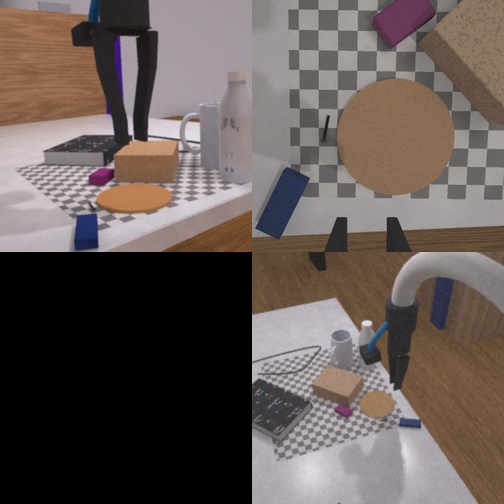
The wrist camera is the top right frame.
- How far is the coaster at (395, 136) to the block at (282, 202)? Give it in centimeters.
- They're about 11.3 centimeters apart.
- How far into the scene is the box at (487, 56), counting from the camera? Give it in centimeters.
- Depth: 16.4 centimeters.
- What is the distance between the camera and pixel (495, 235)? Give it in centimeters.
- About 88.1 centimeters from the camera.
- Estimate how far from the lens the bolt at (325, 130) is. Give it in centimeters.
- Somewhere near 20.2 centimeters.
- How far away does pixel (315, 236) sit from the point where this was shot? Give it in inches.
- The camera is 33.0 inches from pixel (315, 236).
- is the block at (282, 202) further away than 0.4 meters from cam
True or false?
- false
